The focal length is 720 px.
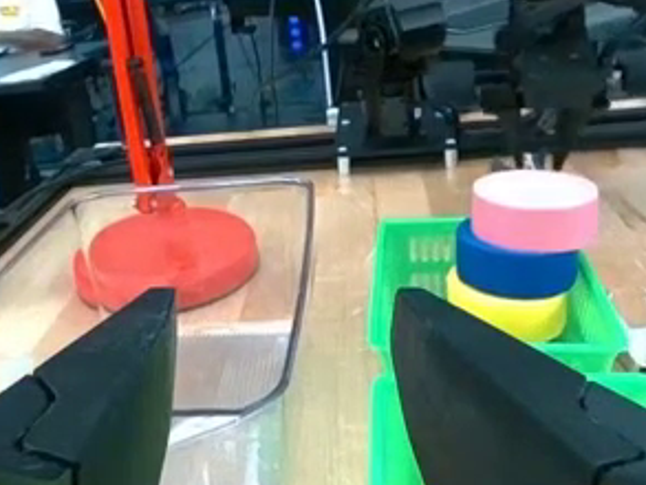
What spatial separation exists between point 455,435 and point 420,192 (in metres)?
0.62

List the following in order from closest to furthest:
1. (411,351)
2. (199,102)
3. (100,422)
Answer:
(100,422)
(411,351)
(199,102)

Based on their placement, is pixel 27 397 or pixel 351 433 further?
pixel 351 433

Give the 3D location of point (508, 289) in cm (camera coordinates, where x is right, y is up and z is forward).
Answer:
(9.4, -2.4, 39.3)

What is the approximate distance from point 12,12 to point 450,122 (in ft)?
7.20

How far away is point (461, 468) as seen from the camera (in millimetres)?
87

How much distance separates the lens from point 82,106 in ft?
7.78

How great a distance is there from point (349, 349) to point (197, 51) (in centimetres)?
327.8

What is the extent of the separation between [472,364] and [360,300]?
0.43 m

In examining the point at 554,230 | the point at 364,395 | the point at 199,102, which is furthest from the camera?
the point at 199,102

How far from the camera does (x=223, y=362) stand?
1.483ft

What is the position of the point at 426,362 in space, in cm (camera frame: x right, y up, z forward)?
(1.3, -1.5, 9.5)

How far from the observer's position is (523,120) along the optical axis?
2.045 ft

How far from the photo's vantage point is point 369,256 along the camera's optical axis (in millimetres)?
580

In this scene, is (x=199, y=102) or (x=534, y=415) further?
(x=199, y=102)

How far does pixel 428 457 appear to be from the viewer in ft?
0.31

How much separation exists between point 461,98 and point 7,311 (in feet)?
1.35

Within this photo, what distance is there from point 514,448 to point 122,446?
0.128 feet

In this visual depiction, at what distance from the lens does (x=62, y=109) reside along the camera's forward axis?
2.30 metres

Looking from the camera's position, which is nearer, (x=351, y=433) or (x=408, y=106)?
(x=351, y=433)

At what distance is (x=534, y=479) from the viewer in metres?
0.07

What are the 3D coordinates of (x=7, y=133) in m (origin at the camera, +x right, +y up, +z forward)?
(-1.119, 0.386, 2.386)

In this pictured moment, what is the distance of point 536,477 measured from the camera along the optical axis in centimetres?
7.2
